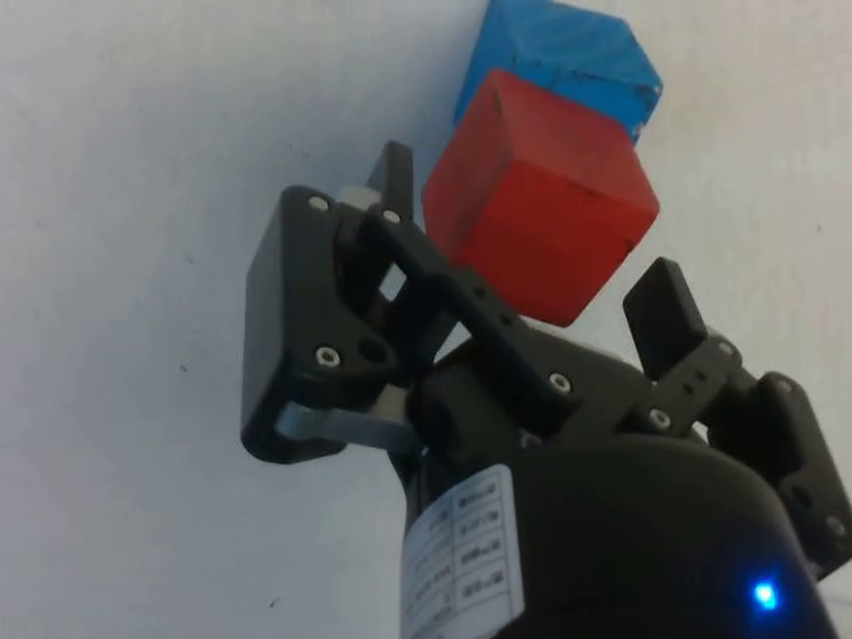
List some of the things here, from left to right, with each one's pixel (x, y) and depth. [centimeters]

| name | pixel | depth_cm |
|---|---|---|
| red cube | [541, 193] | 21.5 |
| blue block | [593, 59] | 25.0 |

